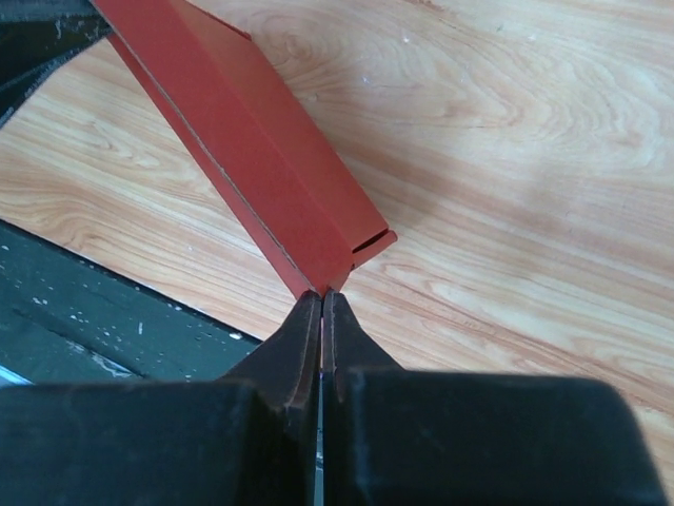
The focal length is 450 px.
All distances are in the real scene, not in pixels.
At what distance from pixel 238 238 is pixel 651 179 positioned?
205mm

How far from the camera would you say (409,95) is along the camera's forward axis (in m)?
0.216

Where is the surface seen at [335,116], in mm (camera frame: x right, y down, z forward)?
(-1, -69, 228)

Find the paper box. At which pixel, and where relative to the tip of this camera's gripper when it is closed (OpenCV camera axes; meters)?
[246, 148], offset (-0.018, -0.052, -0.002)

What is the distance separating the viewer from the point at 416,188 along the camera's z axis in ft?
0.745

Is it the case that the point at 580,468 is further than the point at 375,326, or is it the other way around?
the point at 375,326

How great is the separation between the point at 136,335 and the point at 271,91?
0.642ft

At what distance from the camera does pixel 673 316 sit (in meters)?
0.212

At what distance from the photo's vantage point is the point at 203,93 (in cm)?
14.6

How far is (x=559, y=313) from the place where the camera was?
0.225m

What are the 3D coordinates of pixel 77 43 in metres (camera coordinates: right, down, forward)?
(-0.090, -0.072, 0.151)

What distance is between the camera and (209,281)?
0.905 feet

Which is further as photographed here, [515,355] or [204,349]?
[204,349]

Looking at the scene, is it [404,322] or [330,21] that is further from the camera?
[404,322]

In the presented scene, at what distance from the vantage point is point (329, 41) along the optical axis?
8.61 inches

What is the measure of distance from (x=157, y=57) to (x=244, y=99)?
3.1cm

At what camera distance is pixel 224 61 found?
0.532ft

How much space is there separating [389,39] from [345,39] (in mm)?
21
